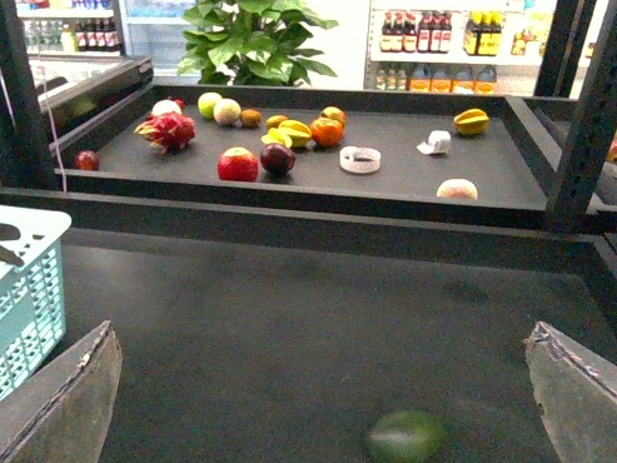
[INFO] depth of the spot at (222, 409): 0.617 meters
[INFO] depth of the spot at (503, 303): 0.807 meters
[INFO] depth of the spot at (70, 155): 1.152 meters
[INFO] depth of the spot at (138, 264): 0.868 meters
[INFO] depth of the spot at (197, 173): 1.180 meters
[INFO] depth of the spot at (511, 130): 1.410 meters
